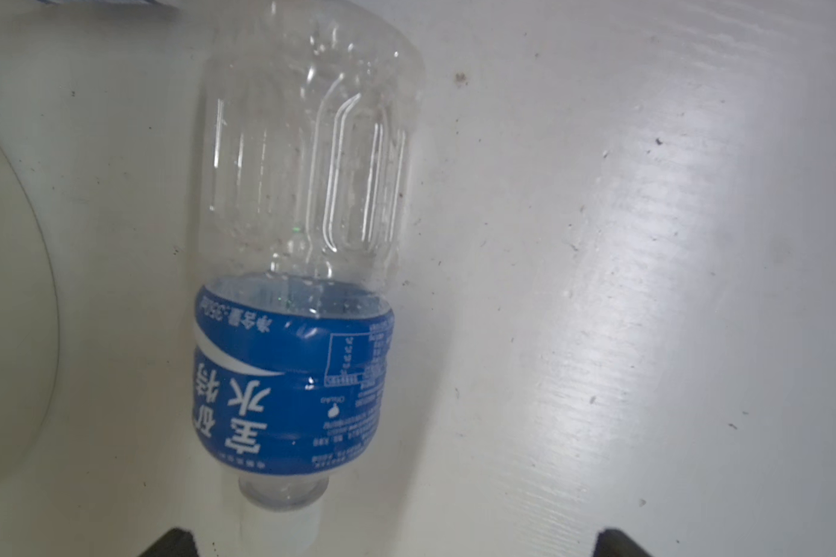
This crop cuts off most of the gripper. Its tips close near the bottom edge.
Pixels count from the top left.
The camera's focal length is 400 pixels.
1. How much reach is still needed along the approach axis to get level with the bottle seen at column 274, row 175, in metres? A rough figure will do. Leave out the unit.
0.10
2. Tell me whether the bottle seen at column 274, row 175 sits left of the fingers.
Yes.
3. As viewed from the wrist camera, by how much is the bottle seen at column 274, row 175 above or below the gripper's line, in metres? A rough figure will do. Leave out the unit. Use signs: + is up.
0.07
